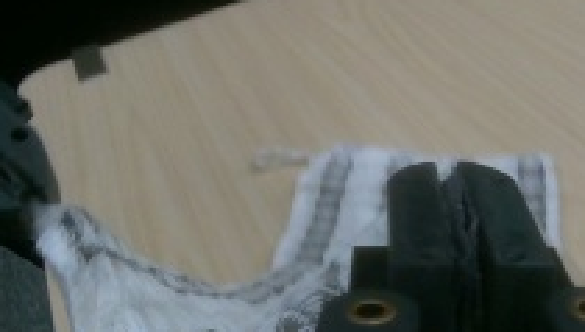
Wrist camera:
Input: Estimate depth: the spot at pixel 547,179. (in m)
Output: approx. 0.311 metres
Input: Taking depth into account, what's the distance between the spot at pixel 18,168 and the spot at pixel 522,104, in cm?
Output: approx. 30.1 centimetres
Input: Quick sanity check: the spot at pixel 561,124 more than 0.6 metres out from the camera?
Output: no
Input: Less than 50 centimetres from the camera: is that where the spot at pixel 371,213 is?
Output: yes
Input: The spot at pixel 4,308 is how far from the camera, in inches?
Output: approx. 45.5 inches
